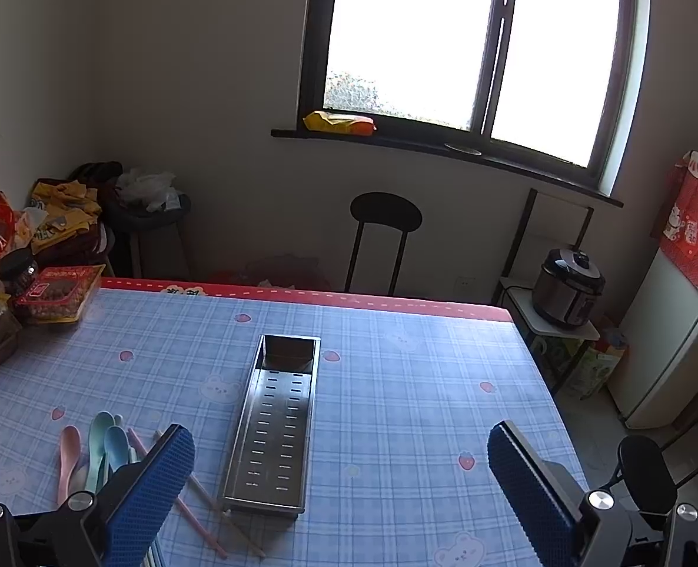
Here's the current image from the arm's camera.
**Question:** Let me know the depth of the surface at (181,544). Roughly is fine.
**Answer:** 12 inches

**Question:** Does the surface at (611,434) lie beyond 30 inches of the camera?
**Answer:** yes

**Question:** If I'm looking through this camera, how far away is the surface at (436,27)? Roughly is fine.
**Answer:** 45 inches

